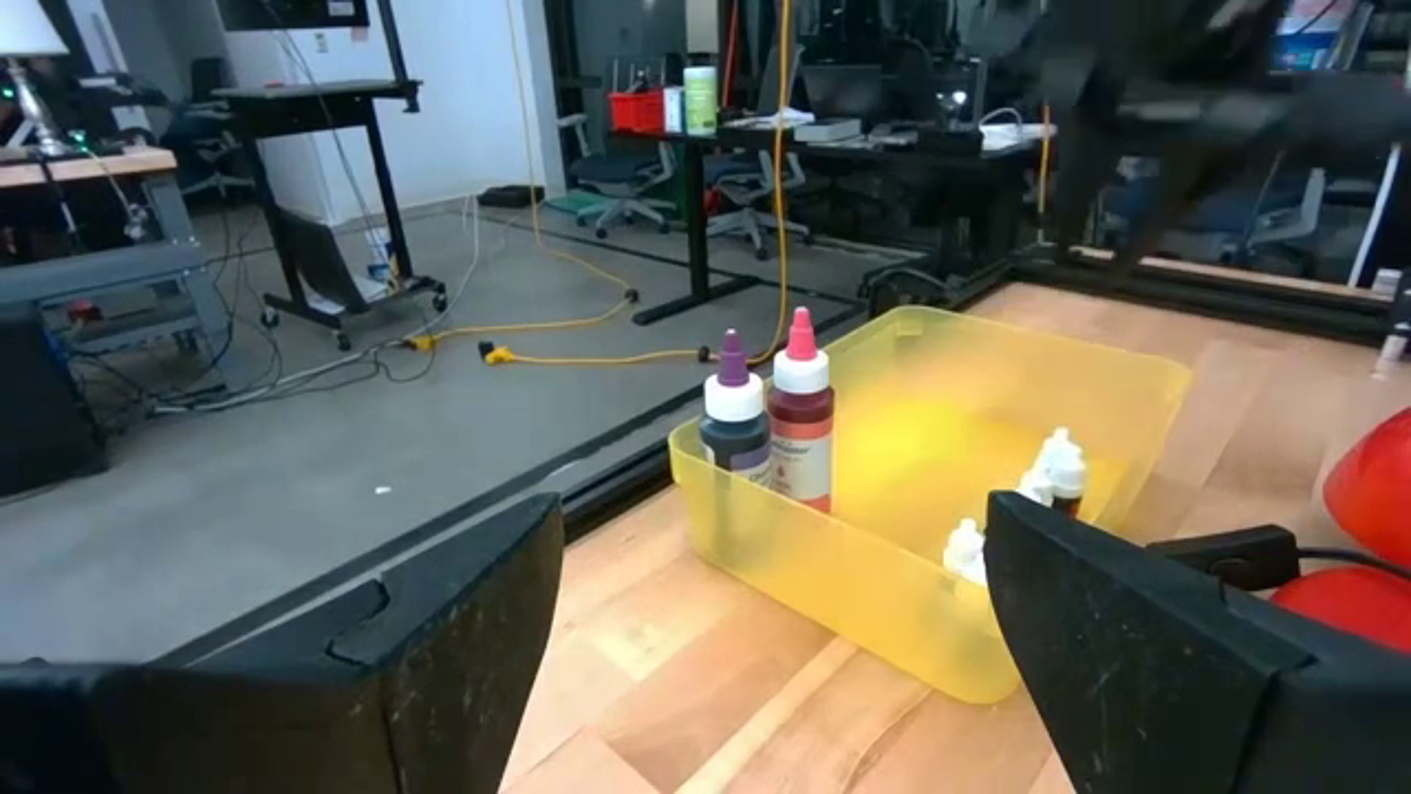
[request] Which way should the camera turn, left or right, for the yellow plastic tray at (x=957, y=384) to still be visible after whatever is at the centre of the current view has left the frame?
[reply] right
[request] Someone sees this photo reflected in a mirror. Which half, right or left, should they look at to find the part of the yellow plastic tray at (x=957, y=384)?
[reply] left
